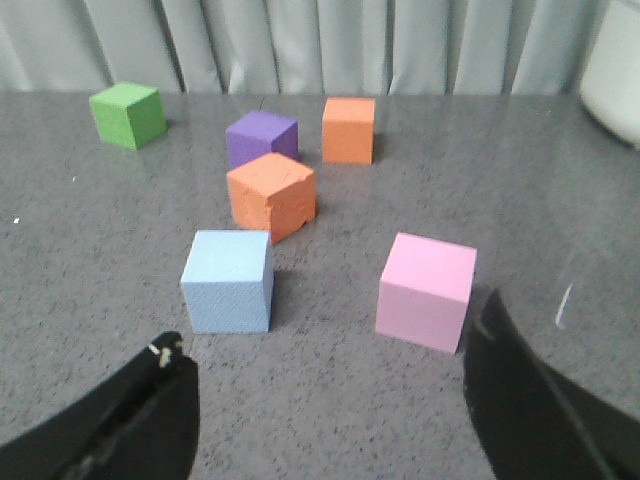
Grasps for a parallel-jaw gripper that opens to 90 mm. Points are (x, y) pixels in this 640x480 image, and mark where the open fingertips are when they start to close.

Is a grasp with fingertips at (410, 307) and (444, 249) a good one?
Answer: No

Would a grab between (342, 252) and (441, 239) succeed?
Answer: No

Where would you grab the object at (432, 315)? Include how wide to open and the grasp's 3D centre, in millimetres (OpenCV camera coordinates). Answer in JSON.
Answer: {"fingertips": [[372, 280], [480, 307]], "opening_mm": 84, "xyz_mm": [84, 51, 385]}

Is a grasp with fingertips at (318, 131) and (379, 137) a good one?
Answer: Yes

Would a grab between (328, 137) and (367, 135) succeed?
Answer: No

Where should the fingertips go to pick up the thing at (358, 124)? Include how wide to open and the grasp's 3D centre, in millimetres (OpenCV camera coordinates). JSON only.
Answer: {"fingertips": [[315, 132], [380, 134]], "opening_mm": 79, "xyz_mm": [38, -116, 602]}

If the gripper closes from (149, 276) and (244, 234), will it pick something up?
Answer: No

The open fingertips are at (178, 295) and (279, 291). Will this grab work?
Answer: Yes

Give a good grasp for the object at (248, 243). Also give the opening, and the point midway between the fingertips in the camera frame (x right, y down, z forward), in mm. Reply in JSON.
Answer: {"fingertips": [[183, 314], [278, 261]], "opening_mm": 90, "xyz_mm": [-67, 47, 395]}

